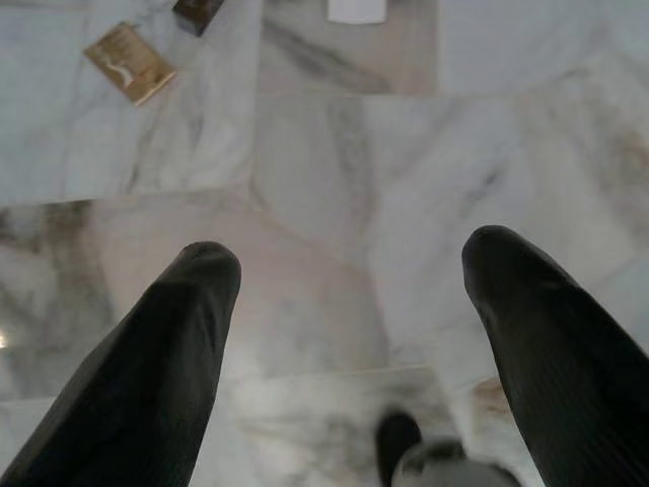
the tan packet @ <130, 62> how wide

Close to 8.7 centimetres.

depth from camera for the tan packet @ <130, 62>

Its depth is about 70.9 centimetres.

